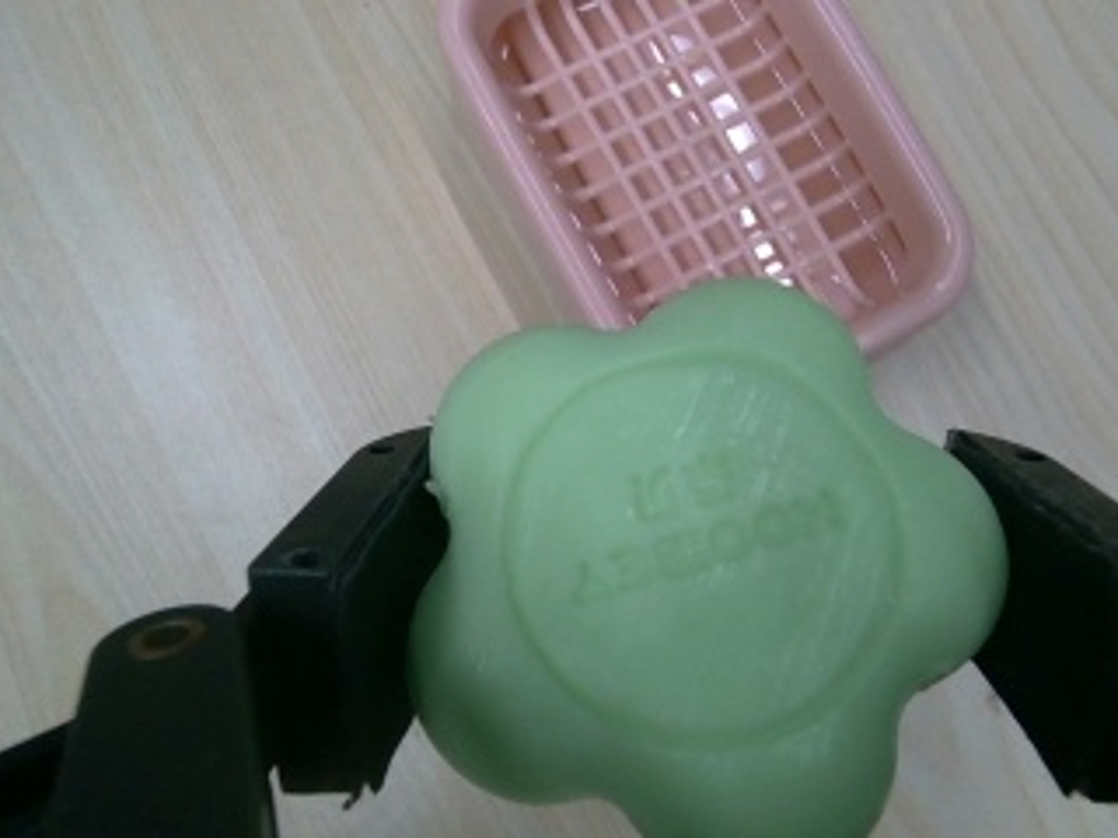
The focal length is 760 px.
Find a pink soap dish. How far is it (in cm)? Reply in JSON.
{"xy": [700, 148], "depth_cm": 17.7}
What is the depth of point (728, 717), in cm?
6.6
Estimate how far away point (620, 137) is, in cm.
17.6
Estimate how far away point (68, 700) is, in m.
0.179
